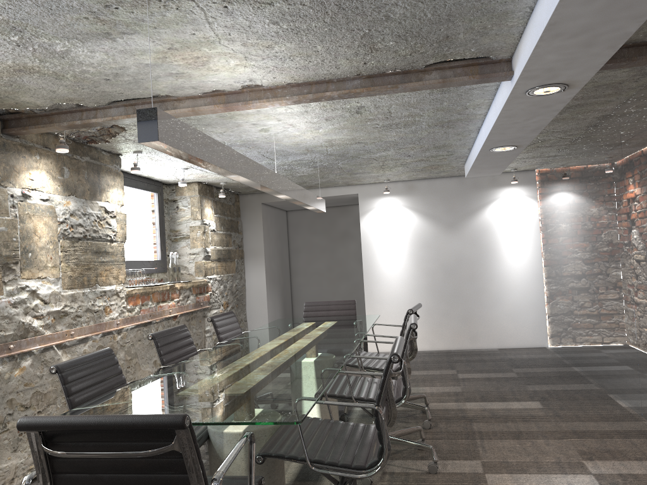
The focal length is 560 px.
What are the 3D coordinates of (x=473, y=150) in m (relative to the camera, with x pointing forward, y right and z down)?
(5.02, 1.34, -0.82)

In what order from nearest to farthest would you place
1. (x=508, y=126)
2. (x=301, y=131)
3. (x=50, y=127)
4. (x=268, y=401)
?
(x=268, y=401)
(x=50, y=127)
(x=508, y=126)
(x=301, y=131)

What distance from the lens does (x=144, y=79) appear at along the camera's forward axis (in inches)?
109

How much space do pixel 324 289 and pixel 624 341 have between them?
16.5 feet

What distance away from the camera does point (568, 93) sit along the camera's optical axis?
117 inches

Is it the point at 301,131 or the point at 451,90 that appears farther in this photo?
the point at 301,131

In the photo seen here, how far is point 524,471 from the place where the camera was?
302 centimetres

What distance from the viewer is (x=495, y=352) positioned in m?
6.63

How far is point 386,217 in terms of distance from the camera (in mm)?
7115

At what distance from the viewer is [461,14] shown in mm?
2239

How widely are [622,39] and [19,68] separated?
2.58 metres

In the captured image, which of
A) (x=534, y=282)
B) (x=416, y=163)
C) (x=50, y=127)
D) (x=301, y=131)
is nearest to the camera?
(x=50, y=127)

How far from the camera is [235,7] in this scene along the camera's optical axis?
206 cm

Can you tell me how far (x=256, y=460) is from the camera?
218cm

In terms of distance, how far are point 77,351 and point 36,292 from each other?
1.90 ft

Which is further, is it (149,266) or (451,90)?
(149,266)

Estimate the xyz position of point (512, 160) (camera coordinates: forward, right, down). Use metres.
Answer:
(5.13, 1.73, -0.75)

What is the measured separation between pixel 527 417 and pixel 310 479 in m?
1.76

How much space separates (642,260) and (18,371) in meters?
3.92

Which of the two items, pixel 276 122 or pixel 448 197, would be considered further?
pixel 448 197

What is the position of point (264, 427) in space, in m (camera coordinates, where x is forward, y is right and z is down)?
(2.45, -0.26, 0.81)

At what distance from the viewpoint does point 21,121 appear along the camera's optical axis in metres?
3.29

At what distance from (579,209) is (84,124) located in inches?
161
